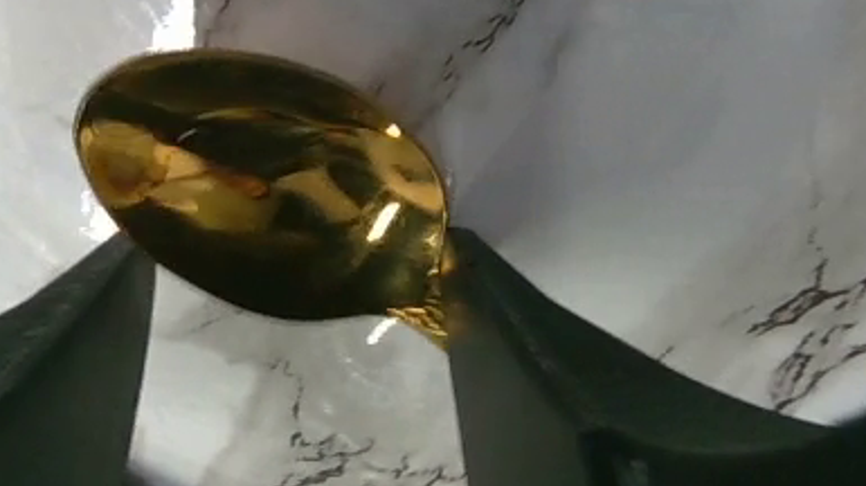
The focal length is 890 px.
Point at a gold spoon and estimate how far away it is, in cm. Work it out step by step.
Position in the image: (250, 172)
Edge pixels: (81, 159), (446, 211)
Size in the image = sqrt((446 - 81)**2 + (211 - 159)**2) = 369 px
True size ~ 5.7 cm
Depth = focal length * true size / size in the image = 890 * 5.7 / 369 = 13.7 cm
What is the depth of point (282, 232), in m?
0.14
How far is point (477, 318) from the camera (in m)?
0.11
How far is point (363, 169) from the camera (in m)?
0.14
